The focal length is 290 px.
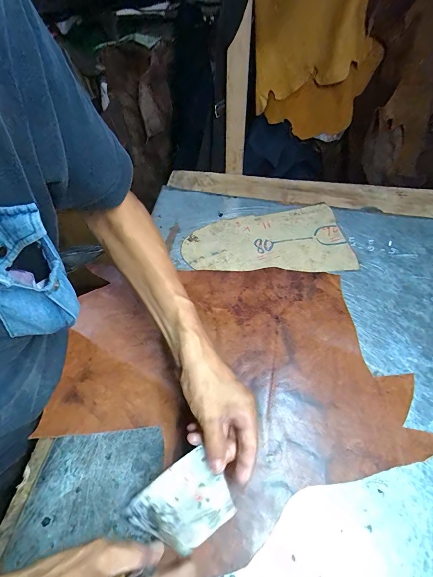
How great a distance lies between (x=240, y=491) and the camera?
1.043 feet

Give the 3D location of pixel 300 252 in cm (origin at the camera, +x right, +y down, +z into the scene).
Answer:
(15.1, -6.4, 51.6)

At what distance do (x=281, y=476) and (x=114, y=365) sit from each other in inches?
9.79

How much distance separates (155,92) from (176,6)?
13.47 inches

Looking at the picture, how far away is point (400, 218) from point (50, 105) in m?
0.579

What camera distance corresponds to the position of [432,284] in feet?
1.551

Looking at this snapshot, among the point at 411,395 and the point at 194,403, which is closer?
the point at 194,403

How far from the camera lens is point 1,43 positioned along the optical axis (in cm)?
16.7

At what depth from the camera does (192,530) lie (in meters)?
0.287

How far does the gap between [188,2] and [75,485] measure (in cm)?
168.4

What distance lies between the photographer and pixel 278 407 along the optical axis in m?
0.367

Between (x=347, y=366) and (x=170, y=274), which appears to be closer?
(x=170, y=274)

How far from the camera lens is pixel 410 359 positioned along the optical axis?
40.4 cm

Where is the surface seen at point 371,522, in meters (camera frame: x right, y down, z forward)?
(0.163, 0.248, 0.304)

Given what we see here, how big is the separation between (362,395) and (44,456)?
397 mm

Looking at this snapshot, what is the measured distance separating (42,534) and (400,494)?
380mm

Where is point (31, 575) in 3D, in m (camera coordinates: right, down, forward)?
(-0.137, 0.213, 0.213)

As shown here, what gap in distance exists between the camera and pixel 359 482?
12.67 inches

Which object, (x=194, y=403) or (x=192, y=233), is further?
(x=192, y=233)

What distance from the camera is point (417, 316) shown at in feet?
1.455

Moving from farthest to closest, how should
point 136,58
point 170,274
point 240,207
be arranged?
point 136,58 > point 240,207 > point 170,274

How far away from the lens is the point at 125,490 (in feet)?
1.040

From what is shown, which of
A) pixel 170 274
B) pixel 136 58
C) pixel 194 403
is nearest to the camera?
pixel 194 403
